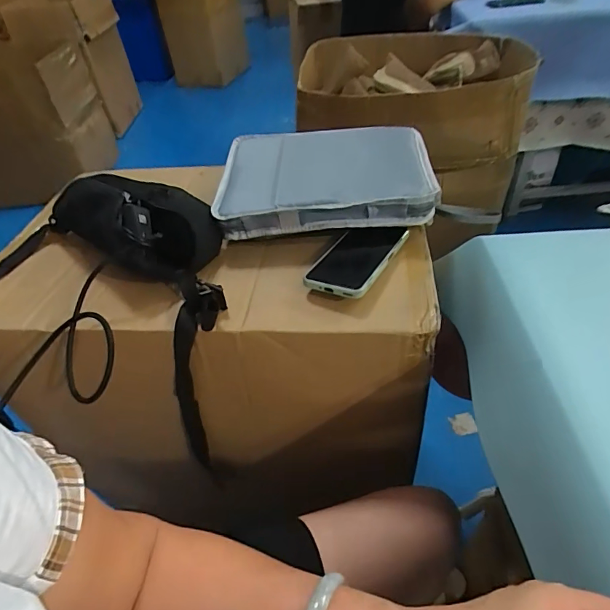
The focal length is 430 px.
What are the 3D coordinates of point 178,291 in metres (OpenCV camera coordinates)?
(-0.158, -0.017, 0.535)

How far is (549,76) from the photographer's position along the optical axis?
1.26 m

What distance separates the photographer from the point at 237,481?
615mm

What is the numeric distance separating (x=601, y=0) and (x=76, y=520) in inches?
61.44

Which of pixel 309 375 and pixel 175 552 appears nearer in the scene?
pixel 175 552

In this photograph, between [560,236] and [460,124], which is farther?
[460,124]

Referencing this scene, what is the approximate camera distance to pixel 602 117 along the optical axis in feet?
4.33

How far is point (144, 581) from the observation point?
291 millimetres

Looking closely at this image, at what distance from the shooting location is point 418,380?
50.0 cm

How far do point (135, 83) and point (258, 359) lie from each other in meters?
2.61

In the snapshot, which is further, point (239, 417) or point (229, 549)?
point (239, 417)

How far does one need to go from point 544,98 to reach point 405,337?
1.24 meters

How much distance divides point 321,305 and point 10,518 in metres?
0.34

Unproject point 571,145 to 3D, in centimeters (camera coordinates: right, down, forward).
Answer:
(89.3, -53.2, 143.5)

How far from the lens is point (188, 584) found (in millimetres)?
290

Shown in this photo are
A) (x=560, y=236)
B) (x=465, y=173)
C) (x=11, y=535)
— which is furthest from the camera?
(x=465, y=173)

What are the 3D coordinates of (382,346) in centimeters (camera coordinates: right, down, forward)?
(8.4, 4.5, 46.4)

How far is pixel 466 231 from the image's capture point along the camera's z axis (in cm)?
57.0

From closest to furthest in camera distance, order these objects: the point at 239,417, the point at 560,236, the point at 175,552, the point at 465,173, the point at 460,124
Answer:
the point at 175,552 → the point at 560,236 → the point at 239,417 → the point at 460,124 → the point at 465,173

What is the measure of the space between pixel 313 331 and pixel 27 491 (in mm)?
297

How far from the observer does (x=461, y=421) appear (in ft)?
3.71

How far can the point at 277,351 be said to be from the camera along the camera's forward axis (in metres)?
0.49

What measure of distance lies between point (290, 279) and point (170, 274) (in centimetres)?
14.5
